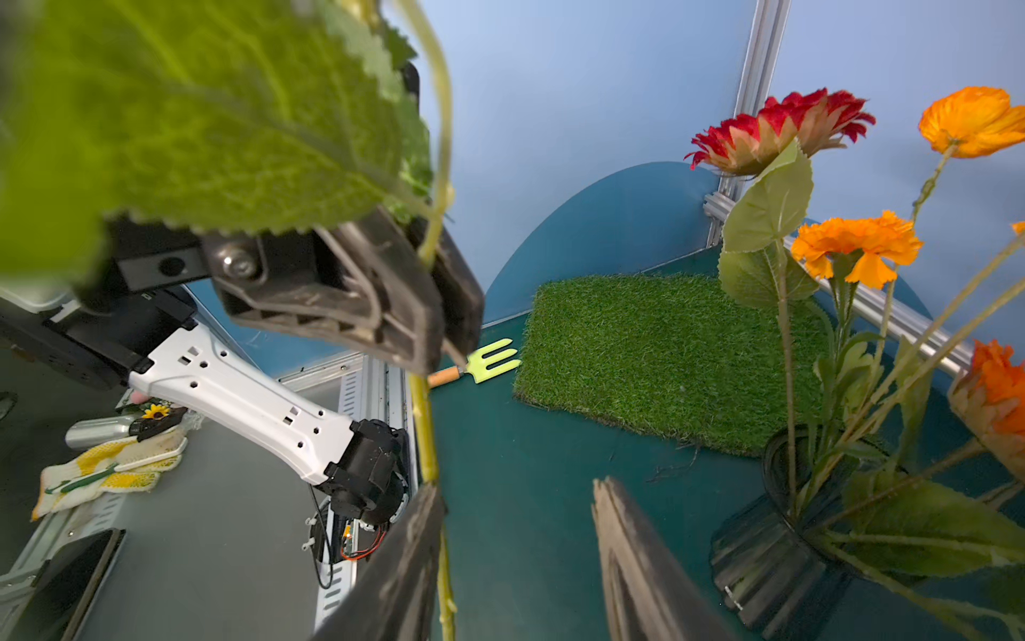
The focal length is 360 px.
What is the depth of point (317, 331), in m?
0.099
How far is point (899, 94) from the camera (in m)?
0.486
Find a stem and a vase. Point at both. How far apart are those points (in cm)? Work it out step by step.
Stem: pixel (781, 250), depth ≈ 26.0 cm
Vase: pixel (781, 584), depth ≈ 31.5 cm
Offset across the image ≈ 26.9 cm
Depth offset = 31.5 − 26.0 = 5.5 cm
Distance = √(offset across the image² + depth offset²) = √(26.9² + 5.5²) = 27.5 cm
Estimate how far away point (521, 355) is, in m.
0.673
